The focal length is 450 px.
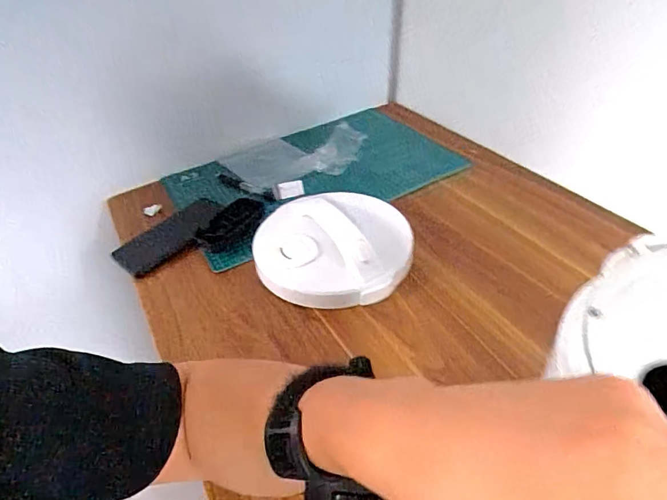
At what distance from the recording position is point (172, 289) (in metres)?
0.59

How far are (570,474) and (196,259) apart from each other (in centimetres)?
55.4

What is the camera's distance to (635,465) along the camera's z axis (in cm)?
11.9

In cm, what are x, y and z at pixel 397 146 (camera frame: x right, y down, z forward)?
(10.8, -17.5, 76.6)

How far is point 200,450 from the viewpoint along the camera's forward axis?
0.30 metres

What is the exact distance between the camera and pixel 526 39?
94.0cm

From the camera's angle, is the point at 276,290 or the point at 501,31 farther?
the point at 501,31

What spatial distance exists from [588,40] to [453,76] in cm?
28.3

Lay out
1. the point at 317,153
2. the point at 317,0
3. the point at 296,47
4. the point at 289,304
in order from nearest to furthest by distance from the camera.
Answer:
the point at 317,0 → the point at 289,304 → the point at 296,47 → the point at 317,153

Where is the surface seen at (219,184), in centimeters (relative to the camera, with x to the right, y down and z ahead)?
(-18.8, -10.8, 74.7)

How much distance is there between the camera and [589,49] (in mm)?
984

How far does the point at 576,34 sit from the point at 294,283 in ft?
2.76

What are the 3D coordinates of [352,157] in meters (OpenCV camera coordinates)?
(0.031, -0.156, 0.767)

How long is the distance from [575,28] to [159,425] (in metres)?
1.03

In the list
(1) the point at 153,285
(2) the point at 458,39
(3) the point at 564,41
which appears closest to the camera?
(1) the point at 153,285

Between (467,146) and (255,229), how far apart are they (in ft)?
1.33

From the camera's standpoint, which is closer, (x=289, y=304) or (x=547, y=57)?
(x=289, y=304)

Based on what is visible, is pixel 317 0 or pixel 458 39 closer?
pixel 317 0

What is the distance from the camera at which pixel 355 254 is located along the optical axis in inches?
20.31

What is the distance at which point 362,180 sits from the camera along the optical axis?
0.75 m

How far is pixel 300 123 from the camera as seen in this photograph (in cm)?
99.3

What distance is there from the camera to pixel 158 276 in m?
0.60

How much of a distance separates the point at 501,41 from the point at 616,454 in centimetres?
98.1
